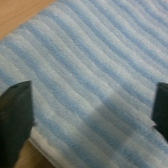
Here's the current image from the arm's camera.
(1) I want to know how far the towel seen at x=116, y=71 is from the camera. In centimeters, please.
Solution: 15.2
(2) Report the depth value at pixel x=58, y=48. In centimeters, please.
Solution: 14.7
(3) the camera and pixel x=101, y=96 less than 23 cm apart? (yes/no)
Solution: yes
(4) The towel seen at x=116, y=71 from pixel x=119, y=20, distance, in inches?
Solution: 2.2
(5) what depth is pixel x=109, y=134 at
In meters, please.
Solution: 0.131
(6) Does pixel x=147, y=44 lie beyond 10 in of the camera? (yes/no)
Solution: no
